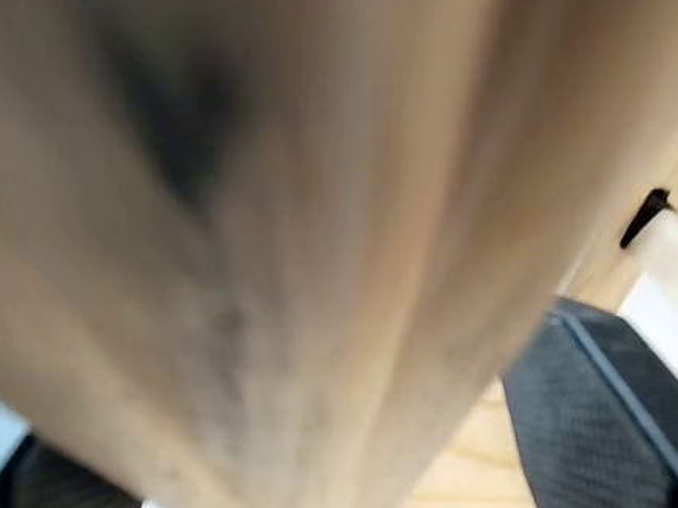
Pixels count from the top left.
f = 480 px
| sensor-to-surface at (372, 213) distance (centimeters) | 6.2 |
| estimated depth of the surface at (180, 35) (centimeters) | 5.6 |
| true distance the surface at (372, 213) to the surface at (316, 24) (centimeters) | 2.3 |
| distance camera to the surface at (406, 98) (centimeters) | 6.1 |
